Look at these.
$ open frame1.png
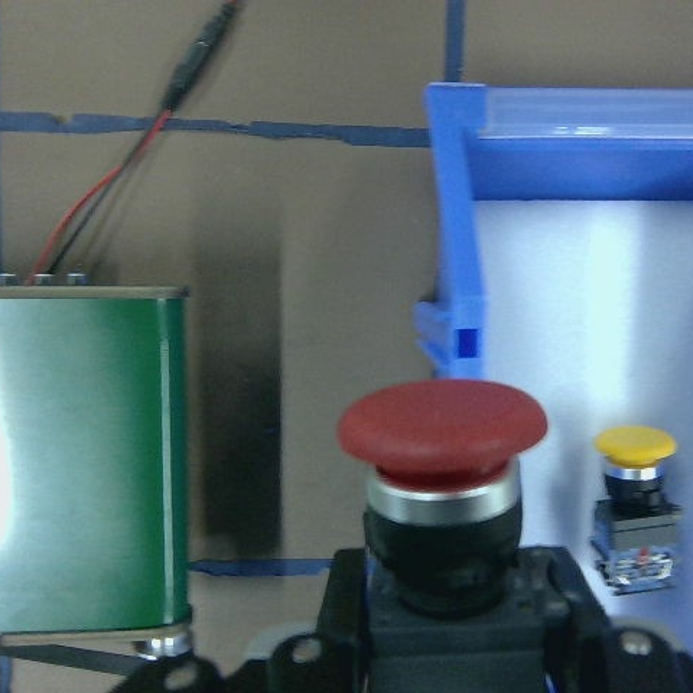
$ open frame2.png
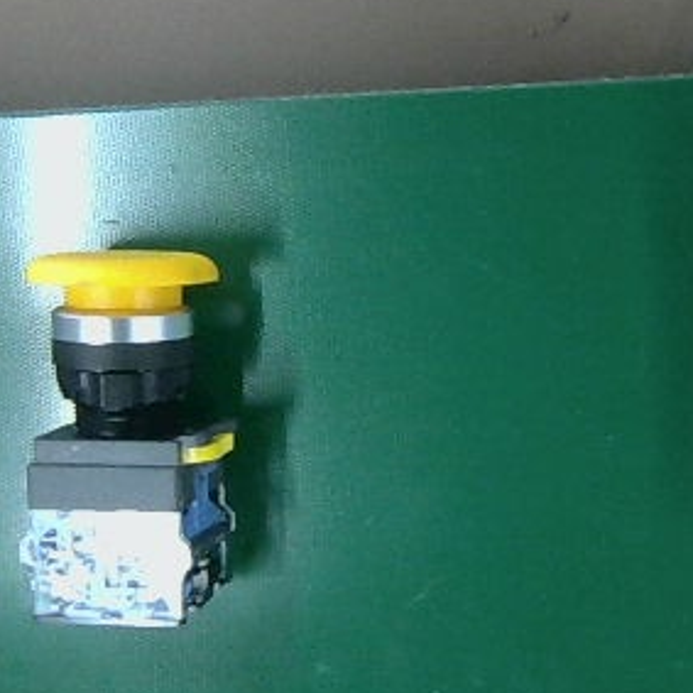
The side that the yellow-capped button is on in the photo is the left.
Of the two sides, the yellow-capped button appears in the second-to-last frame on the right.
